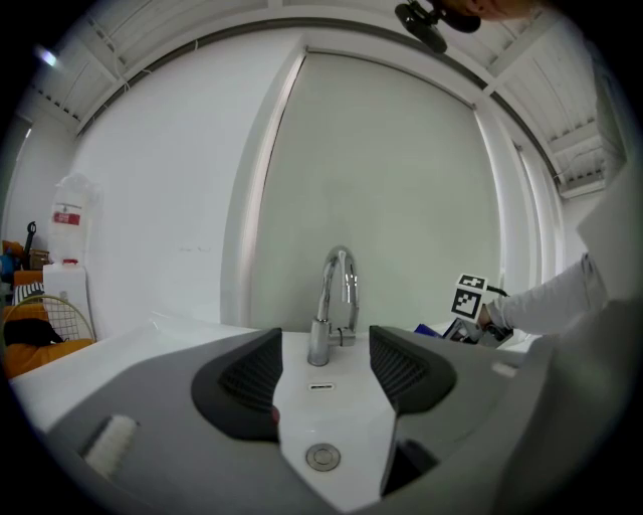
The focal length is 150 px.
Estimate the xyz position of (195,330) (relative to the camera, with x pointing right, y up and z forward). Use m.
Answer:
(-0.326, -0.188, 0.293)

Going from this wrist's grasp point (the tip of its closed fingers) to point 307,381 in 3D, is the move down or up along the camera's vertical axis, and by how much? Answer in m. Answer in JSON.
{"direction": "down", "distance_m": 0.197}

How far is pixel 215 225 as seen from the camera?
338 millimetres

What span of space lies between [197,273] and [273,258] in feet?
0.79

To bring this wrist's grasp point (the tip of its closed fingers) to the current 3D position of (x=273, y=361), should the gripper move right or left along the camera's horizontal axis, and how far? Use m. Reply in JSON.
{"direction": "left", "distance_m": 0.038}

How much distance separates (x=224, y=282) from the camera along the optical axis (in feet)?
1.15

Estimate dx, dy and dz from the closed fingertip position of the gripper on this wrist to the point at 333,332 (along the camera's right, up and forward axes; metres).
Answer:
(0.013, -0.113, 0.201)

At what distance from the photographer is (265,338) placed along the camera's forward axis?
0.243 ft

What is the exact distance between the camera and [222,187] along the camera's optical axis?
0.34 metres

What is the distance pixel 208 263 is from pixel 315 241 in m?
0.33

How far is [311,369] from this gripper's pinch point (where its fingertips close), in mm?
256

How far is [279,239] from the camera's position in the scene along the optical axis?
0.51m

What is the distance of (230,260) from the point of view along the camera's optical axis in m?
0.37

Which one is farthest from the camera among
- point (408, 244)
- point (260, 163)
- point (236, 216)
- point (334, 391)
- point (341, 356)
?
point (408, 244)

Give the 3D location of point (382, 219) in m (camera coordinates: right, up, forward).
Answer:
(0.222, 0.140, 0.543)

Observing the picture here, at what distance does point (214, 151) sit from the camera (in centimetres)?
34.3

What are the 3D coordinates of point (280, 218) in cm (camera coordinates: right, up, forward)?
(-15.1, 13.4, 51.3)

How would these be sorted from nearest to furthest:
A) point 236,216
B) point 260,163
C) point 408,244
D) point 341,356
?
point 341,356 < point 236,216 < point 260,163 < point 408,244

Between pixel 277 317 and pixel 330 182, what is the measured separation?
0.53 meters

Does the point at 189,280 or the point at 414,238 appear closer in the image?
the point at 189,280

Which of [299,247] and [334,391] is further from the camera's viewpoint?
[299,247]

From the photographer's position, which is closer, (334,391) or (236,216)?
(334,391)

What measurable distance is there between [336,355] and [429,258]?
0.53 m

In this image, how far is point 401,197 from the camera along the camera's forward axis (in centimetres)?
55.6

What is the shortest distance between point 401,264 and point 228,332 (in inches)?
23.67

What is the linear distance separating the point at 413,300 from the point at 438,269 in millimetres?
182

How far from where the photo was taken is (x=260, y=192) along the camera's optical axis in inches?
19.92
